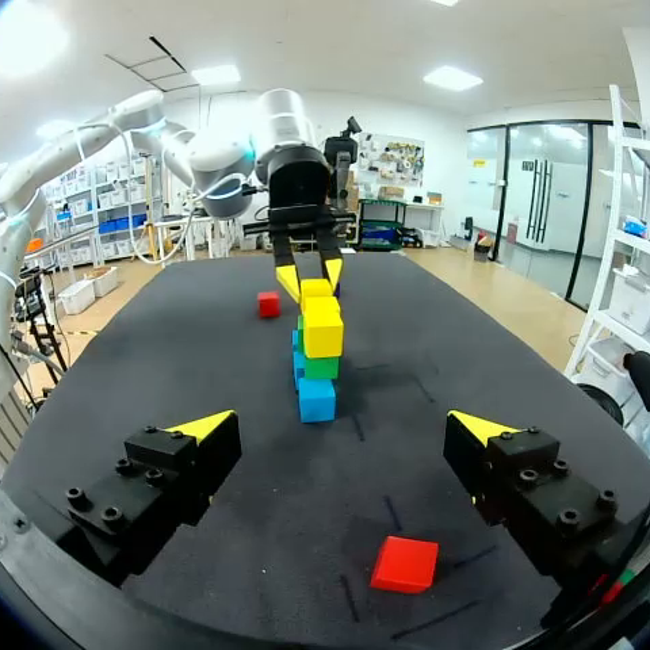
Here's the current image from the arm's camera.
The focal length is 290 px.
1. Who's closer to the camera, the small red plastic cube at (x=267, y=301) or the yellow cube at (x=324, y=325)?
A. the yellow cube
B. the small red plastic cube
A.
